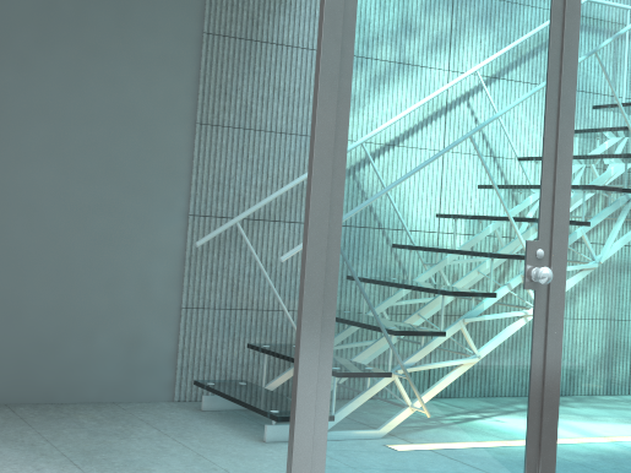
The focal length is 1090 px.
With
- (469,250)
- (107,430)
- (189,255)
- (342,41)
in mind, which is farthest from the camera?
(189,255)

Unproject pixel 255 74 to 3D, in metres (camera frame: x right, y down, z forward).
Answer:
(-0.27, -0.73, 4.88)

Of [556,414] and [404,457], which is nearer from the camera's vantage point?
[404,457]

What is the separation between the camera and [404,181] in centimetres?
296

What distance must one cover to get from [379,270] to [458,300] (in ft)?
0.91

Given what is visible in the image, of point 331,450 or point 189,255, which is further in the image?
point 189,255

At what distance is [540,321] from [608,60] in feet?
2.70

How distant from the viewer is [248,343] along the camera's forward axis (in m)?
4.80

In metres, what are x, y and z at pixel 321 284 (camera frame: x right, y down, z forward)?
(0.02, 0.12, 2.84)

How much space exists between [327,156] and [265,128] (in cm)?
212

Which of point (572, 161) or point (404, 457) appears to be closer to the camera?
point (404, 457)

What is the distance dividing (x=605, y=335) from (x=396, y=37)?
1.13 m

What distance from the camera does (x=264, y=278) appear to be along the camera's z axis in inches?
195

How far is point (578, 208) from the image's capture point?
3240mm

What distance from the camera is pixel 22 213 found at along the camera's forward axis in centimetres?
445

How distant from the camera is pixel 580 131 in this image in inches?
127

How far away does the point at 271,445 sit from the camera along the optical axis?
13.2ft

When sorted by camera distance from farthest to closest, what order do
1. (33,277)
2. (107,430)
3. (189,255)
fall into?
(189,255) > (33,277) > (107,430)

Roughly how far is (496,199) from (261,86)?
2032 millimetres

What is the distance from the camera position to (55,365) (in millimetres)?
4546

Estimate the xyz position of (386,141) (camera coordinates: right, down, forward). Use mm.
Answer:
(193, -257, 2927)

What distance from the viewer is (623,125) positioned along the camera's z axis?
10.9 feet

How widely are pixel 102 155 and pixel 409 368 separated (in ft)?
6.87
